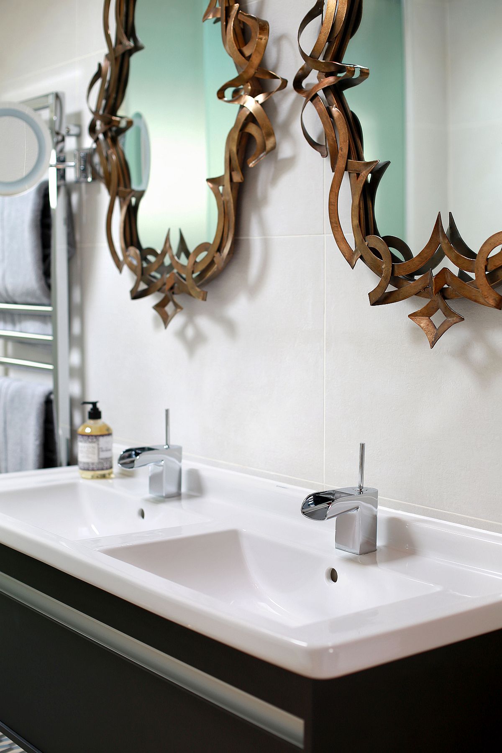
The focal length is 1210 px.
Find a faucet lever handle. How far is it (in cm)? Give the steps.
Pixel: (361, 467)
Edges: (360, 493), (362, 442)
Apparent size = sqrt((362 - 360)**2 + (493 - 442)**2) = 51 px
Actual size ~ 7.8 cm
Distance = focal length * actual size / apparent size = 1210 * 7.8 / 51 = 185.1 cm
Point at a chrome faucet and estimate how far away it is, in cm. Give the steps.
Pixel: (348, 513)
Edges: (359, 446), (363, 553)
Apparent size = sqrt((363 - 359)**2 + (553 - 446)**2) = 107 px
Actual size ~ 16.2 cm
Distance = focal length * actual size / apparent size = 1210 * 16.2 / 107 = 183.2 cm
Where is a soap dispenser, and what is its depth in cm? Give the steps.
Pixel: (95, 445)
Edges: (93, 400), (96, 477)
Apparent size = sqrt((96 - 93)**2 + (477 - 400)**2) = 77 px
Actual size ~ 14.8 cm
Distance = focal length * actual size / apparent size = 1210 * 14.8 / 77 = 232.6 cm
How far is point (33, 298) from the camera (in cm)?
270.7
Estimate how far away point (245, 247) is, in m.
2.15
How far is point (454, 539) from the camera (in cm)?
178.0
